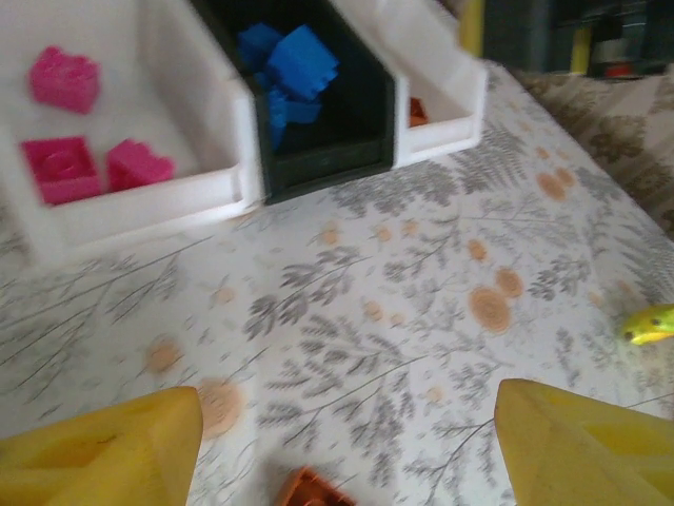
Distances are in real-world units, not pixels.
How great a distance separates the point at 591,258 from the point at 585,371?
13.9cm

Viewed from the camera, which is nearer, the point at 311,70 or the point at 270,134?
the point at 270,134

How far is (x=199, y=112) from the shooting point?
0.829 ft

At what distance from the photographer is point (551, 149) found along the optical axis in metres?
0.510

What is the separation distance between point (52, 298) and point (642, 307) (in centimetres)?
49.9

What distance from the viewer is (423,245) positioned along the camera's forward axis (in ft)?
1.098

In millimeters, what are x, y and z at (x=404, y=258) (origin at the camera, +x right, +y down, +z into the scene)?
(50, 4, 319)

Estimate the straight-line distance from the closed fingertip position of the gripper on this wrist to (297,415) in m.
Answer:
0.147

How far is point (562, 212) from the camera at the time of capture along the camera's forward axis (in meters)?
0.445

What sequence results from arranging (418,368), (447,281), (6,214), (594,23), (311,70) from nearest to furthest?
1. (594,23)
2. (6,214)
3. (418,368)
4. (311,70)
5. (447,281)

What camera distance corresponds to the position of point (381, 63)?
0.300 m

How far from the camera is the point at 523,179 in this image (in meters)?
0.448

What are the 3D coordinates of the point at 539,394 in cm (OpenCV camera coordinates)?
(4.0, 2.8, 8.1)

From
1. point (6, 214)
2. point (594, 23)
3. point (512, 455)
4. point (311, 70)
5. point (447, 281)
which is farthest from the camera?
point (447, 281)

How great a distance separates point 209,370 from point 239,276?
2.39 inches

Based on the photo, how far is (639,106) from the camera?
0.528 meters

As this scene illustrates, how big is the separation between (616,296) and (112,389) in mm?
438

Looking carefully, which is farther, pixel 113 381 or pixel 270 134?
pixel 270 134

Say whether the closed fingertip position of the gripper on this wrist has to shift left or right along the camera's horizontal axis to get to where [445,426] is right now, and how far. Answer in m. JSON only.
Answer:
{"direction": "right", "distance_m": 0.065}

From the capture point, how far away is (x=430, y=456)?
0.805ft

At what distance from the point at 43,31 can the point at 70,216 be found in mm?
159

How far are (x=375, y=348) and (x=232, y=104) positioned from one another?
0.171 m

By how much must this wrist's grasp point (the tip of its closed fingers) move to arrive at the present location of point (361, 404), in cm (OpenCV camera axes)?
(1.1, 5.6, 15.2)

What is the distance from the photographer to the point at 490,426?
27.2cm

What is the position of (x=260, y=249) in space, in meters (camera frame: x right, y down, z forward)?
(-0.053, -0.003, 0.273)

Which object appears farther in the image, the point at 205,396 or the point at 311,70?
the point at 311,70

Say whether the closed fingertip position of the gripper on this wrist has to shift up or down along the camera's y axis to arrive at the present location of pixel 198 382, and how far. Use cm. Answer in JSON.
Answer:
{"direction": "down", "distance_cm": 3.4}
